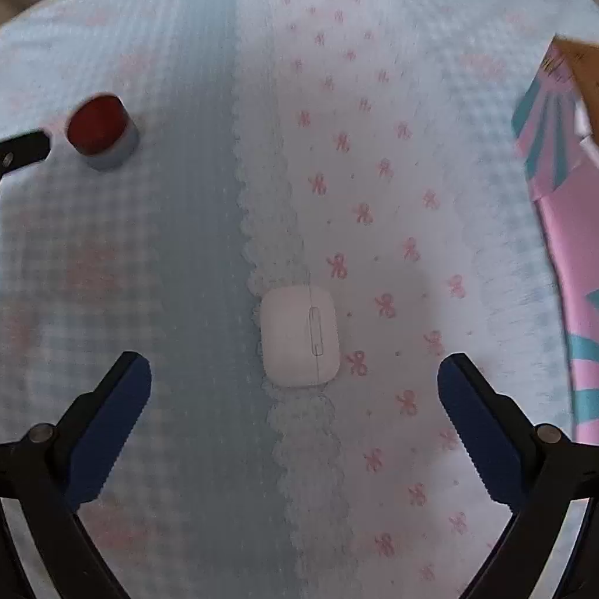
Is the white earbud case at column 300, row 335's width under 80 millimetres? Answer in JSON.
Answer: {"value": true}
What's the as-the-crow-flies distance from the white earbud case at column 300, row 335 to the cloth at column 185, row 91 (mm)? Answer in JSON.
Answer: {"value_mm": 231}
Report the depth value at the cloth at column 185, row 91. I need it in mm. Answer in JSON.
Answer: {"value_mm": 285}
